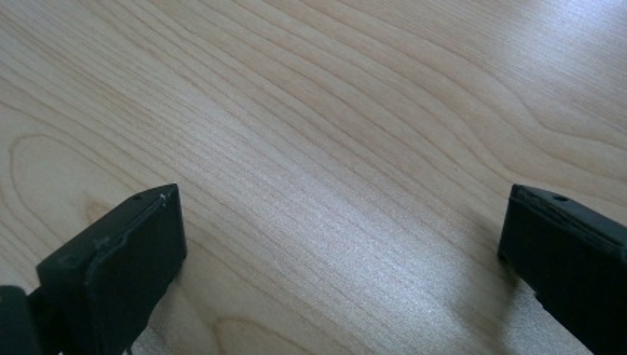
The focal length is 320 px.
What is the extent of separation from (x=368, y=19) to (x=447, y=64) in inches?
1.59

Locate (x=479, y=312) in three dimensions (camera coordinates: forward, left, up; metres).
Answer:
(0.090, -0.047, -0.038)

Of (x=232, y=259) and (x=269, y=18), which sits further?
(x=269, y=18)

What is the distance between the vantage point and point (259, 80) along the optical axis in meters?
0.128

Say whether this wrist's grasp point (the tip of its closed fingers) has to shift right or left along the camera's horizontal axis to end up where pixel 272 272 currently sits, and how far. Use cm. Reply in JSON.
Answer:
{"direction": "left", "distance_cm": 2.1}

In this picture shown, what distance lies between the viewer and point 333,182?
0.108 meters

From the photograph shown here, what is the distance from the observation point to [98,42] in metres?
0.139

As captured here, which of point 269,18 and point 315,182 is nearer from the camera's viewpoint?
point 315,182

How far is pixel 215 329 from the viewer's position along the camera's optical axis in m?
0.089

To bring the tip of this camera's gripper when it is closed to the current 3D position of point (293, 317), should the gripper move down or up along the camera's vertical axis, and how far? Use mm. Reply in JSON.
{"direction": "down", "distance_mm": 33}

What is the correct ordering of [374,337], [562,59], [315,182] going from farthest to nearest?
1. [562,59]
2. [315,182]
3. [374,337]

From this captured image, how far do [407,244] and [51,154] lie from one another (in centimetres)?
12.7

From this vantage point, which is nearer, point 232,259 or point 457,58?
point 232,259

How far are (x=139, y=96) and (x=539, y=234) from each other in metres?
0.137

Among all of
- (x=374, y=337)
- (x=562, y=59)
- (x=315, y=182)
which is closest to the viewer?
(x=374, y=337)

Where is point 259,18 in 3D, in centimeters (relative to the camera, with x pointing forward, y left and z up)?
(14.4, 2.4, 7.1)

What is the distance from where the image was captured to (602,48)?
13.5 cm

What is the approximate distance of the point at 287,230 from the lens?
101mm

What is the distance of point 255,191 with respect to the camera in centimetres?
10.7

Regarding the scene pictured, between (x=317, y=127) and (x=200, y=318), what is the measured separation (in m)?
0.072

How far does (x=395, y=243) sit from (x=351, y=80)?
66mm

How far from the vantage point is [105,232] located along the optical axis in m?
0.060

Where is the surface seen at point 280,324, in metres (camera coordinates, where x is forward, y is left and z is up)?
(0.089, 0.009, -0.041)

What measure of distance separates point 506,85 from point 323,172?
8.2cm

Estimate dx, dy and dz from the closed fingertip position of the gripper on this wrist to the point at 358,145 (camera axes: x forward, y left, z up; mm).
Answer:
(2, -7, 18)

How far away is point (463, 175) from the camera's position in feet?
0.357

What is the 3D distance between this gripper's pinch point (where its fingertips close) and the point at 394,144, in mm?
27
